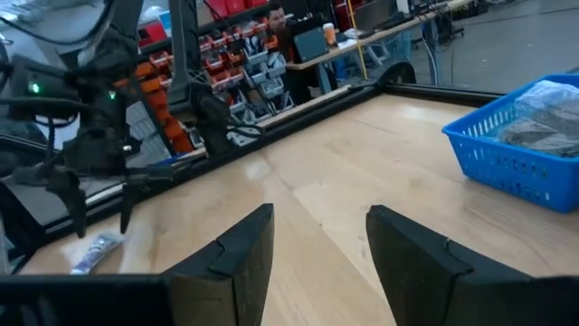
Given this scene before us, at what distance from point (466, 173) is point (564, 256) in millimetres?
115

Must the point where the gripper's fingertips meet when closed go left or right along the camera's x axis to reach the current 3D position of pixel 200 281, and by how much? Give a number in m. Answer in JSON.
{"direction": "left", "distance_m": 0.024}

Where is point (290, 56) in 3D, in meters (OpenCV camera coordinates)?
(0.001, -0.791, 2.145)

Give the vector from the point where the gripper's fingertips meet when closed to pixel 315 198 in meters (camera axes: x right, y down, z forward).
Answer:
(0.020, 0.023, 0.251)

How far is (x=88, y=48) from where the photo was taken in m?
0.394

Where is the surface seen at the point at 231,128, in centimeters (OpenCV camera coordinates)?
(-11.7, -7.3, 57.9)

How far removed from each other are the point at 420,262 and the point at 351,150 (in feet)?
1.253

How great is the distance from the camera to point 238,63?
202.5 cm

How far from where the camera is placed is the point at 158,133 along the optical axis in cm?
223.5

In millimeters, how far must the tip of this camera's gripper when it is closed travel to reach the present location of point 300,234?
207

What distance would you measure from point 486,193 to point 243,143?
413 mm

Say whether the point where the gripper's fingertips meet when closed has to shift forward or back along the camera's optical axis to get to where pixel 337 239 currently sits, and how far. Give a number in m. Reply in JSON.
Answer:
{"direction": "forward", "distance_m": 0.174}

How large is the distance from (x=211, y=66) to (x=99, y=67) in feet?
5.573

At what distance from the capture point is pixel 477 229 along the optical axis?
0.240m

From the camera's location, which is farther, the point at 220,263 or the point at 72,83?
the point at 72,83

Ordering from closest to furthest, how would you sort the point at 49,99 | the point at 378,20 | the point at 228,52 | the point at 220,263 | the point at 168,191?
1. the point at 220,263
2. the point at 49,99
3. the point at 168,191
4. the point at 228,52
5. the point at 378,20

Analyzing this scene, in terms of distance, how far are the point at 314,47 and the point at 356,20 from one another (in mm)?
506

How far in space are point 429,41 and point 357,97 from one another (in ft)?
8.729

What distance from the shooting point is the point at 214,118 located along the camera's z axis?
53.5 centimetres

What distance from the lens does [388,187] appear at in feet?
1.087

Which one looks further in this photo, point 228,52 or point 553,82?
point 228,52

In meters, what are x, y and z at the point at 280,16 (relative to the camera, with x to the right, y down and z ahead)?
(-0.073, -1.009, 1.997)

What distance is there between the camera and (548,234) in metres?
0.215

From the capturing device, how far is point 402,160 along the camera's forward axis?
37.4 cm

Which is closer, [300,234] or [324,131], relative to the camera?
[300,234]

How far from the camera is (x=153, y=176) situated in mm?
407

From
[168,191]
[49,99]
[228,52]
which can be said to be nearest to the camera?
[49,99]
